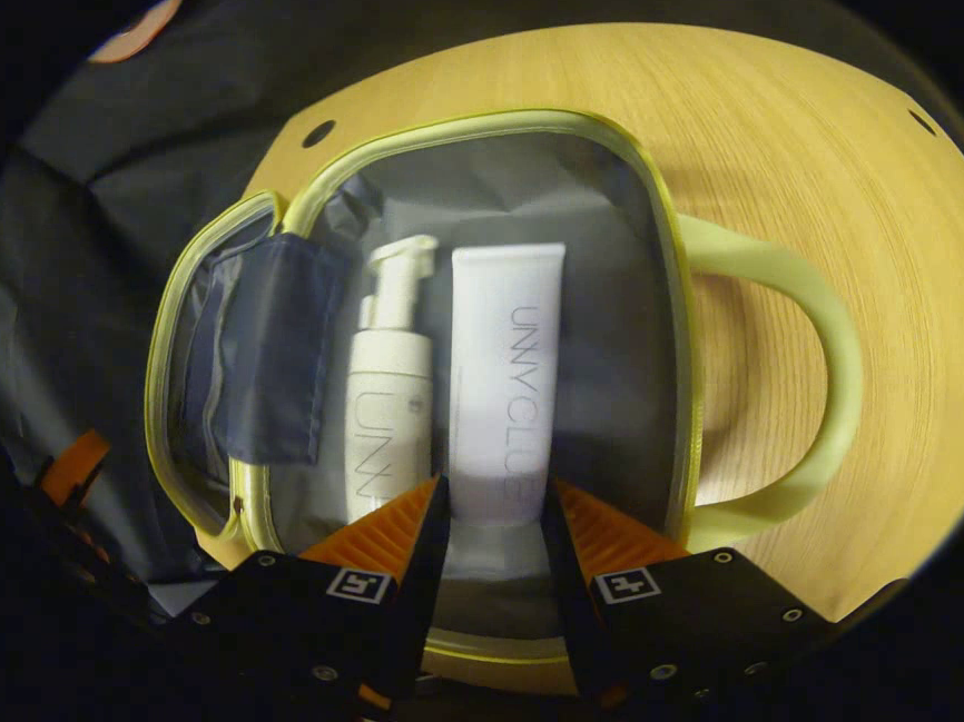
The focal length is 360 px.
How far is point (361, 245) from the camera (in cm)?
22.8
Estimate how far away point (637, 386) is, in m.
0.15
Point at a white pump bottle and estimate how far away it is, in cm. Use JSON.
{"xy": [390, 358], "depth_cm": 16.4}
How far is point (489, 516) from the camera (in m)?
0.13
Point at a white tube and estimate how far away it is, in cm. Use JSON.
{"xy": [503, 275], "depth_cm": 13.4}
